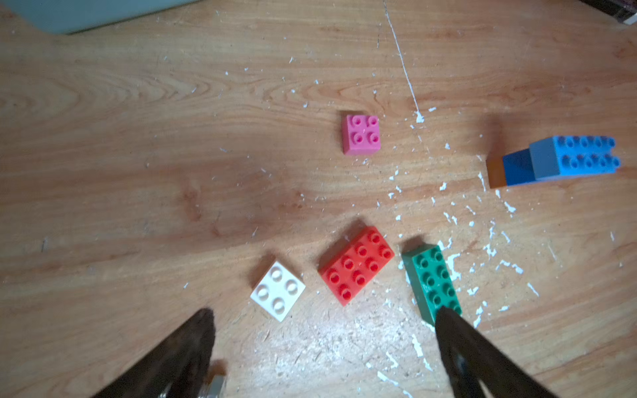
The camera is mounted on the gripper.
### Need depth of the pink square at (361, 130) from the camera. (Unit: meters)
0.214 m

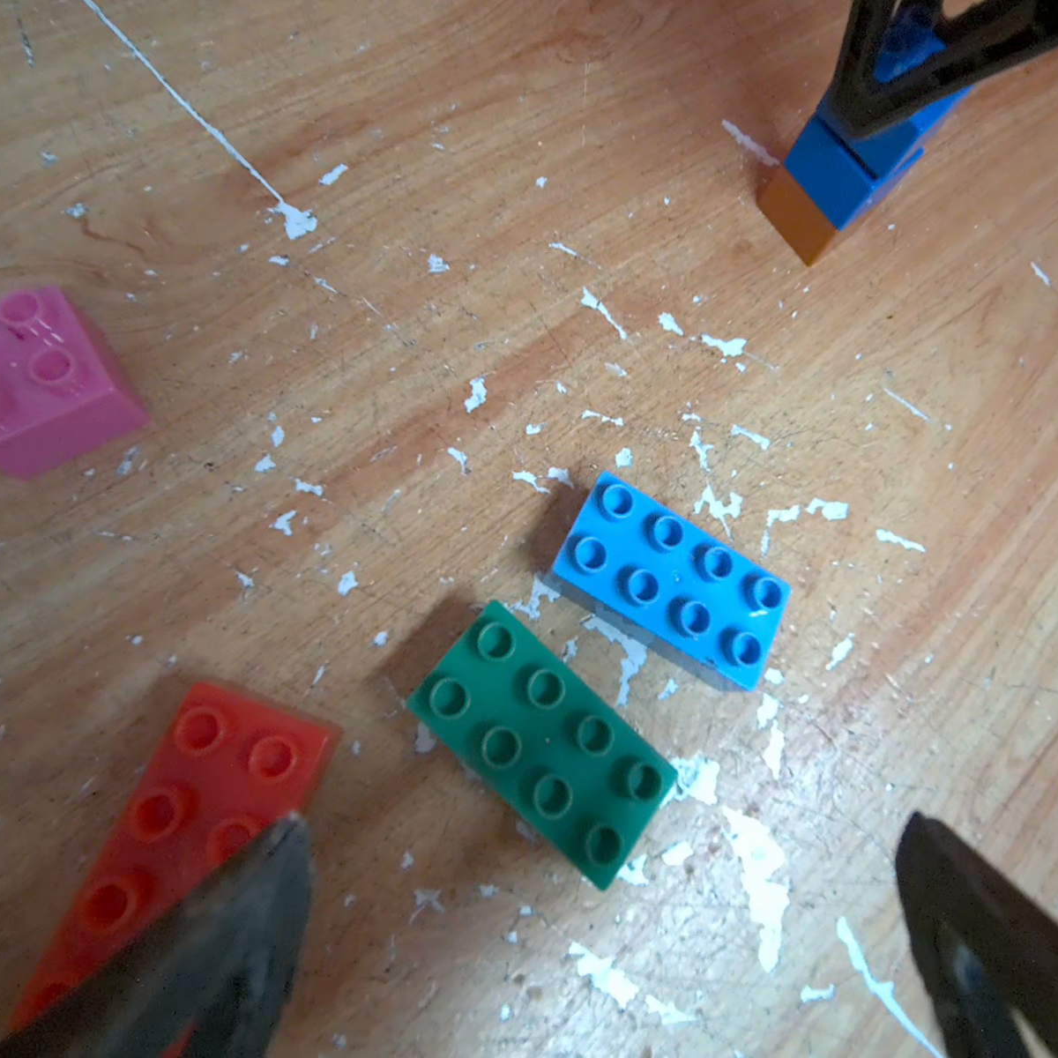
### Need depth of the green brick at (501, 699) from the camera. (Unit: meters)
0.146 m

